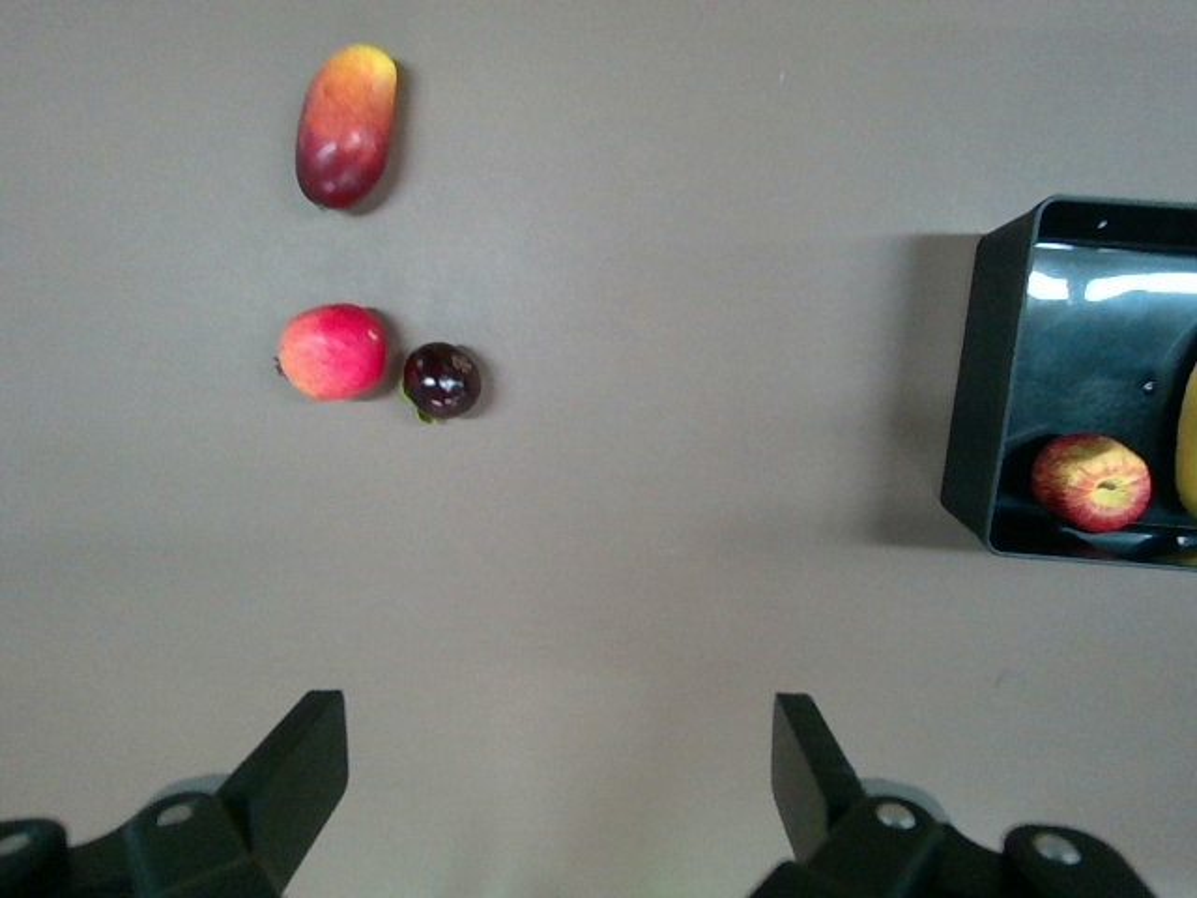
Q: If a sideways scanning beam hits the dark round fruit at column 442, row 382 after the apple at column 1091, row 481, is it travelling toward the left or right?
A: left
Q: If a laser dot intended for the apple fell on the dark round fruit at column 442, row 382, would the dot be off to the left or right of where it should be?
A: left
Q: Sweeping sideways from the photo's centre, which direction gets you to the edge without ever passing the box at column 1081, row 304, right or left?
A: left
